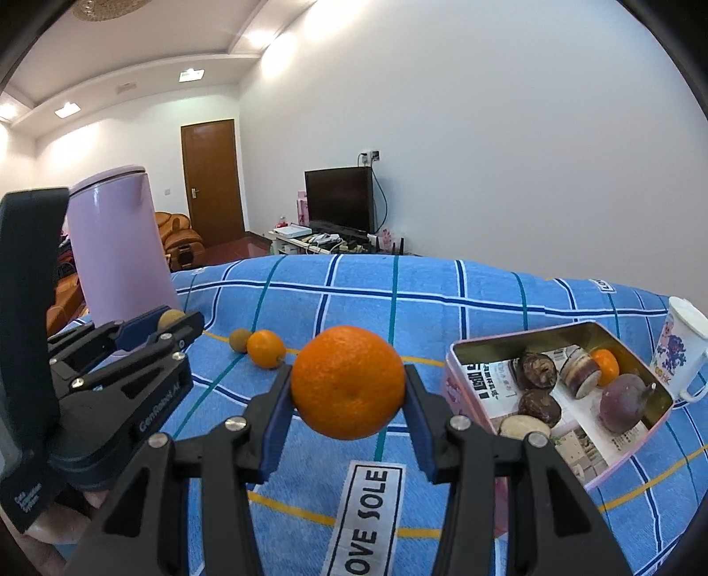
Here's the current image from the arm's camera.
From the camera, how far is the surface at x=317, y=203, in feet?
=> 6.8
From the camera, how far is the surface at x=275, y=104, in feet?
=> 7.9
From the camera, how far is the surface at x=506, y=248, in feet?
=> 3.7
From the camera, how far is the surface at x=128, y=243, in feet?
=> 0.7
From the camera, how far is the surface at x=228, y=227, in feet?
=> 13.4
